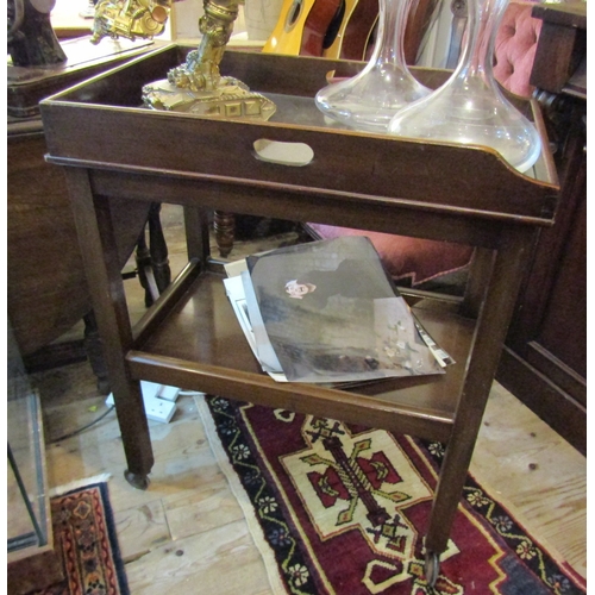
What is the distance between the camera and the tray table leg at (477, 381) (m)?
approximately 1.24 m
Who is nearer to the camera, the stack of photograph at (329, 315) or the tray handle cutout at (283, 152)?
the tray handle cutout
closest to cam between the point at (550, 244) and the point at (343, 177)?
the point at (343, 177)
